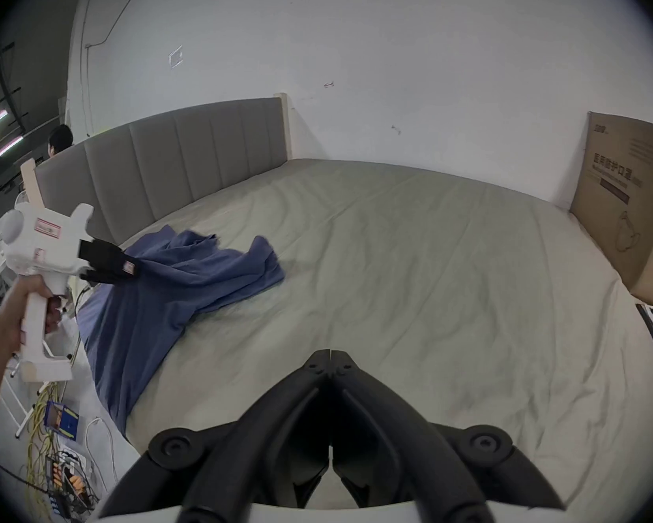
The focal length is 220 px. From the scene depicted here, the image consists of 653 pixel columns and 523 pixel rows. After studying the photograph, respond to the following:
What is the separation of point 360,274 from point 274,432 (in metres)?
0.306

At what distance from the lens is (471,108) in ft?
2.182

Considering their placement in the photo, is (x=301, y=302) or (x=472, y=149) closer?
(x=301, y=302)

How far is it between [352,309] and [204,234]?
0.407 m

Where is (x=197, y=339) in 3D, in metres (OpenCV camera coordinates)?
(-0.173, 0.104, 0.259)

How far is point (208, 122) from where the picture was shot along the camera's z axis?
0.662 m

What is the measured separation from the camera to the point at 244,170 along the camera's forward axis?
0.902 m

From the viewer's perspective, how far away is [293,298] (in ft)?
1.041

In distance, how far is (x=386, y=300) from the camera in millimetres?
304

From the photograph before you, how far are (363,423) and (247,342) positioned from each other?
22.8 centimetres

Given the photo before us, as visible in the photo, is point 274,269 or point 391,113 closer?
point 274,269

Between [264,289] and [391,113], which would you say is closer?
[264,289]

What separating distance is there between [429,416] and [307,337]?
164 mm

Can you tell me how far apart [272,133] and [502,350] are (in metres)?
1.182

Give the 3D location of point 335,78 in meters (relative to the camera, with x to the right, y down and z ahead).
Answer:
(0.040, -0.874, 0.843)

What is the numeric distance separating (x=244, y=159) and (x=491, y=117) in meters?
1.088

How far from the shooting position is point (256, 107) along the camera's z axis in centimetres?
83.8

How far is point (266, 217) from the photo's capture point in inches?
21.09

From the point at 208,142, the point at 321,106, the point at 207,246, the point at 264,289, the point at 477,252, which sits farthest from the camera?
the point at 321,106

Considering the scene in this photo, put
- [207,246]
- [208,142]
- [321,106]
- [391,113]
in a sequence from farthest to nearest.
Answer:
[321,106]
[391,113]
[208,142]
[207,246]

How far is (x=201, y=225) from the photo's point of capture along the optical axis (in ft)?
1.756

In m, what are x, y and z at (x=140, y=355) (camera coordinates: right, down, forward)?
(-0.251, 0.128, 0.218)
